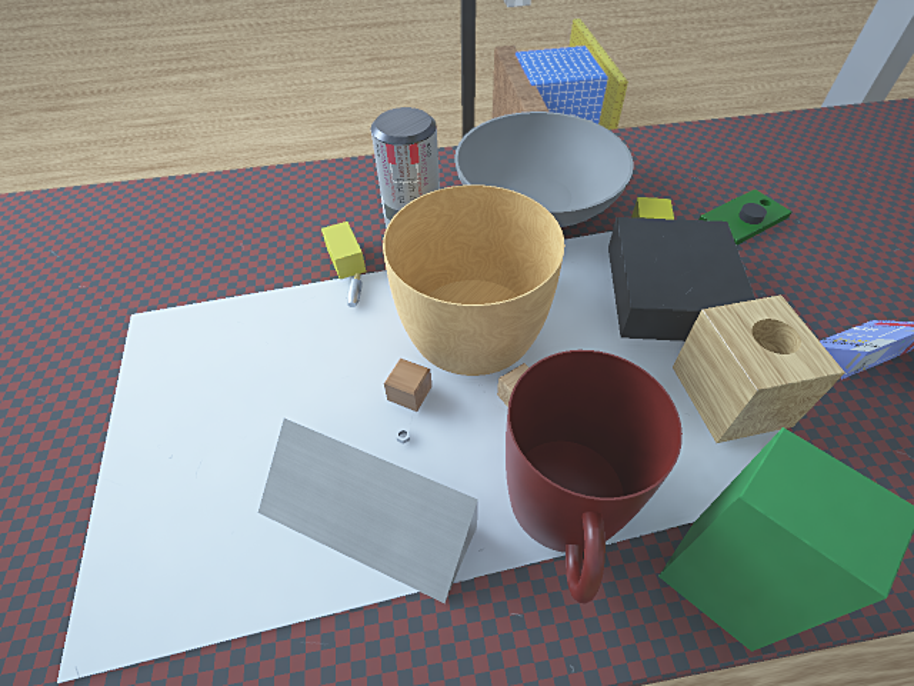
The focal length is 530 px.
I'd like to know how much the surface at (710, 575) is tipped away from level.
90 degrees
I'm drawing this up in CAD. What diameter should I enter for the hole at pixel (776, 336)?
3cm
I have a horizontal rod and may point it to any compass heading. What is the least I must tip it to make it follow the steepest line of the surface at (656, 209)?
0 degrees
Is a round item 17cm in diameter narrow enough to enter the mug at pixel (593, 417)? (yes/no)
No
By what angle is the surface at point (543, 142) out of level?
49 degrees
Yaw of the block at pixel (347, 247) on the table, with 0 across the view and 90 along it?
67 degrees
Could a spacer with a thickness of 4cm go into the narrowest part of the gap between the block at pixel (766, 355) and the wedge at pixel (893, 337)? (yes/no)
Yes
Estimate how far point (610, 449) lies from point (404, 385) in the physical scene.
15cm
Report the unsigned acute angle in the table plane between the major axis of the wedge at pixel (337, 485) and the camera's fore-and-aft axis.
65 degrees
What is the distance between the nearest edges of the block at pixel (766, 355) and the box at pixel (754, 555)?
7cm
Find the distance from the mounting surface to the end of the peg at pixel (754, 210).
1cm
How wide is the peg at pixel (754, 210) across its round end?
2cm
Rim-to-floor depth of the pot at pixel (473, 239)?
10cm
